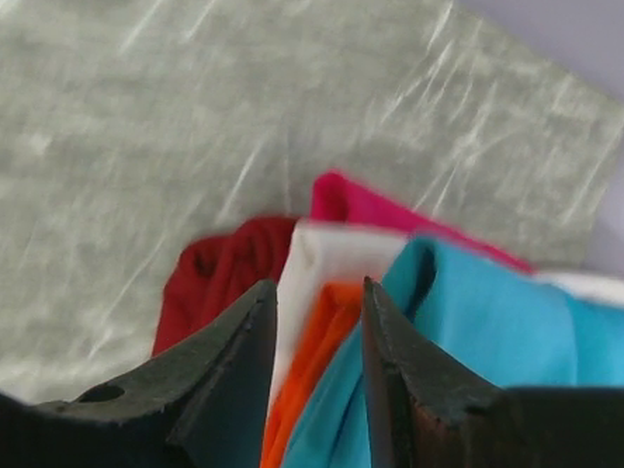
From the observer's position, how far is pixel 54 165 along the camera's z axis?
21.9cm

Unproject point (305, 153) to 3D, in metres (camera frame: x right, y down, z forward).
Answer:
(-0.003, -0.038, 0.263)

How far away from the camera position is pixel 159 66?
0.23 meters

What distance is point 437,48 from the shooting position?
28.3cm

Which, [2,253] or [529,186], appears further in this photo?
[529,186]

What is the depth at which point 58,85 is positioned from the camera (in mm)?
214

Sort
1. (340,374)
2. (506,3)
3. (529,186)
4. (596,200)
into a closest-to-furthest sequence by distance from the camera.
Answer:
1. (340,374)
2. (506,3)
3. (529,186)
4. (596,200)

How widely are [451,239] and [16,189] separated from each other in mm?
198

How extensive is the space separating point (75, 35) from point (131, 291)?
10.5cm

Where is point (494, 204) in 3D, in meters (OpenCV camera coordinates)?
(0.107, -0.017, 0.320)

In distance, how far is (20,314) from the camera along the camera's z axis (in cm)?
22.5

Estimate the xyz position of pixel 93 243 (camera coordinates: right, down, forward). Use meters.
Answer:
(-0.090, 0.004, 0.231)

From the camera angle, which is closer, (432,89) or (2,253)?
(2,253)

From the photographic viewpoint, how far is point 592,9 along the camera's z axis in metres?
0.25

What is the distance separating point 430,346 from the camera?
0.318 ft

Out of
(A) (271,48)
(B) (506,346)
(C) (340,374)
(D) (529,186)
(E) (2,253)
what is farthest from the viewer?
(D) (529,186)

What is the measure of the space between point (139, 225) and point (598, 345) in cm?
21.1

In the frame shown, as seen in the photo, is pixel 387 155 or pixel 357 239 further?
pixel 387 155

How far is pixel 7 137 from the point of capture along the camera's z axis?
0.691 ft

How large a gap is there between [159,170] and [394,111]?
120 millimetres

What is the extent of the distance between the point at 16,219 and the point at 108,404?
17.4cm

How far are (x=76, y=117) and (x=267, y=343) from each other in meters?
0.13

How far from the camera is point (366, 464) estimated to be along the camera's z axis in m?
0.16
